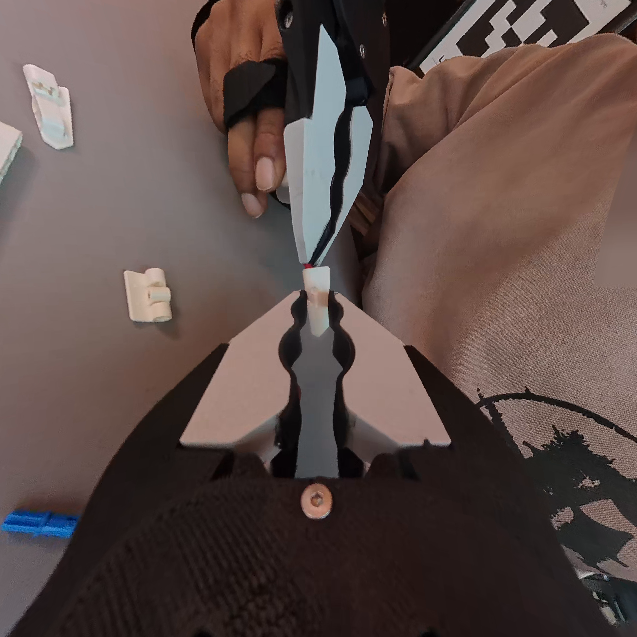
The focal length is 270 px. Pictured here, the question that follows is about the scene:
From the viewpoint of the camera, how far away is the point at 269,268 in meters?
0.191

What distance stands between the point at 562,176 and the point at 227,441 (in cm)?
28.0

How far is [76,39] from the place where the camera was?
0.150 metres

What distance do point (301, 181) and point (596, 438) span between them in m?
0.226

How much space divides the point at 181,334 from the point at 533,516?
134 mm

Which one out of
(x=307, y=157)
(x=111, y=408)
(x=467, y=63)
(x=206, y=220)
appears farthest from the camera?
(x=467, y=63)

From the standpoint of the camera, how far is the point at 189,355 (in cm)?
12.6

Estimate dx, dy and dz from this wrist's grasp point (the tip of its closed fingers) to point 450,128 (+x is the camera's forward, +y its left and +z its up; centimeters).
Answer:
(14.2, -14.5, 19.5)

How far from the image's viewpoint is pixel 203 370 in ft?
0.276

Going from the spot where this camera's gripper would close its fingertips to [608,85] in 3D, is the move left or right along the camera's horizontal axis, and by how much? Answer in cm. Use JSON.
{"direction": "right", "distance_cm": 22.0}

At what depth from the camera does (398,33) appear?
3.020 feet

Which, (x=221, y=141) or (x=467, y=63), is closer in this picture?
(x=221, y=141)

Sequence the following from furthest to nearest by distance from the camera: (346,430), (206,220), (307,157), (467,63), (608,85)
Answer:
(467,63) → (608,85) → (206,220) → (307,157) → (346,430)

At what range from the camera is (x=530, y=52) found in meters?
0.254

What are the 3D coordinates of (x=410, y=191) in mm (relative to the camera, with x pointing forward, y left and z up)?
(264, -91, 126)

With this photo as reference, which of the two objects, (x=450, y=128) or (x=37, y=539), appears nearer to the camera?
(x=37, y=539)

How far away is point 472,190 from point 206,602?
0.941 feet

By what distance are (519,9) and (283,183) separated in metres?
0.719

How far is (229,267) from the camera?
165 mm

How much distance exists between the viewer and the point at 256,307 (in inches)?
6.61

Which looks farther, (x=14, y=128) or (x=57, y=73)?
(x=57, y=73)

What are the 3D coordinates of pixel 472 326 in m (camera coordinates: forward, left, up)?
(0.204, -0.118, -0.006)

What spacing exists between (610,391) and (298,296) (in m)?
0.197

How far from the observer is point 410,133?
0.311 m

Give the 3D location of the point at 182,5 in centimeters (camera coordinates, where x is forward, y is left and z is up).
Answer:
(25.1, 12.7, 29.4)

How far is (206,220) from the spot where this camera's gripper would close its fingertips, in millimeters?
85

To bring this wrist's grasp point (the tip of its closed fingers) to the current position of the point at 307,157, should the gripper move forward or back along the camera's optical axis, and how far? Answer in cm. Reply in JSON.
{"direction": "back", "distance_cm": 2.8}
